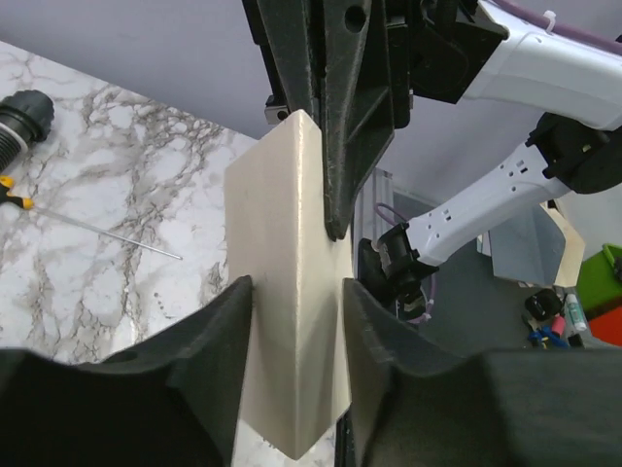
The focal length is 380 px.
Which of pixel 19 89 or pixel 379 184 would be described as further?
pixel 379 184

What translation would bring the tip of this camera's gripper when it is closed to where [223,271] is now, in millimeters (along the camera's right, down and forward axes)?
(-130, 32, 420)

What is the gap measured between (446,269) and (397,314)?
179mm

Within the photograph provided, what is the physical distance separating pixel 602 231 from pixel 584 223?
9.8 cm

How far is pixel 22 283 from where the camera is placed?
45.3 centimetres

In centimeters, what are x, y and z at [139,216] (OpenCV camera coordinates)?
(-26.0, -3.2, 56.5)

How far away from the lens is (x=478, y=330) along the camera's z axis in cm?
70.6

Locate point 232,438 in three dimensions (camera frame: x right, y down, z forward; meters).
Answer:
(-0.023, 0.056, 0.106)

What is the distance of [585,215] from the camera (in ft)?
7.469

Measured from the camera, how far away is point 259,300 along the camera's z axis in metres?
0.140

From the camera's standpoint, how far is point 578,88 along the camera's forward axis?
312 mm

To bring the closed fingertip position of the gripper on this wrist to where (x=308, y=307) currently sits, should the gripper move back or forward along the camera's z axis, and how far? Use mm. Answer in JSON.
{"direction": "back", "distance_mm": 23}

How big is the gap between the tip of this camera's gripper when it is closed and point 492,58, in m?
0.236

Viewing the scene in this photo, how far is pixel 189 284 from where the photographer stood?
0.538 metres

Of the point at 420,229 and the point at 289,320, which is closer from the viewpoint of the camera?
the point at 289,320

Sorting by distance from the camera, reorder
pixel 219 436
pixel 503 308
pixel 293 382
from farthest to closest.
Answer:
1. pixel 503 308
2. pixel 293 382
3. pixel 219 436

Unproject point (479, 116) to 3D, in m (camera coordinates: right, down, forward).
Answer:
(0.310, -0.228, 0.710)

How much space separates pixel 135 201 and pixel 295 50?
1.653 ft

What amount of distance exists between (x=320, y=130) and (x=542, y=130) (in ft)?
1.226

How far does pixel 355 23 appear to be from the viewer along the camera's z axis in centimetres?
14.3

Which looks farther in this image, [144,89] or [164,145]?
[144,89]

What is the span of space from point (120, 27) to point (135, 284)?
1.479ft

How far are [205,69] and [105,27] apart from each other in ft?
0.574

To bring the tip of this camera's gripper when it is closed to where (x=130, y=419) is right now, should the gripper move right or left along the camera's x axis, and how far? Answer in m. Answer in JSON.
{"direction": "left", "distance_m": 0.019}

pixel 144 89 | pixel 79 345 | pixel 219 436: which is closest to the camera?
pixel 219 436

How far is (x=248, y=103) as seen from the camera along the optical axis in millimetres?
729

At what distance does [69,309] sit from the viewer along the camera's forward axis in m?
0.458
